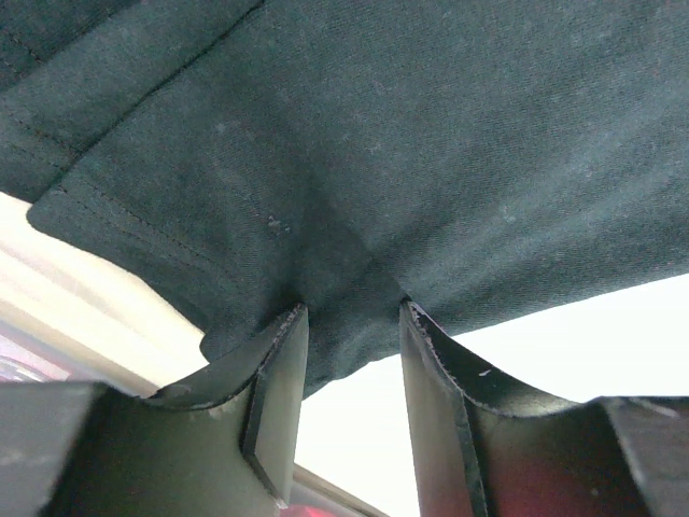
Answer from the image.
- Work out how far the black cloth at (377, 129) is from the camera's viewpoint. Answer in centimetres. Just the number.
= 10.6
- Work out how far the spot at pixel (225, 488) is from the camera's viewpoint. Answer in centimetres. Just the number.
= 6.4
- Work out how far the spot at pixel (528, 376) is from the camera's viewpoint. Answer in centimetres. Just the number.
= 17.2
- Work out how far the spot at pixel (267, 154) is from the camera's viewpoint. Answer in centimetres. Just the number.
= 10.8
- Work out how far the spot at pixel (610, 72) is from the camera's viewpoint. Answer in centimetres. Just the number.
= 9.6
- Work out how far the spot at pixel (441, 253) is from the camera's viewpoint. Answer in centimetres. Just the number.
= 12.9
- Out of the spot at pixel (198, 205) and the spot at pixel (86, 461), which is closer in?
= spot at pixel (86, 461)
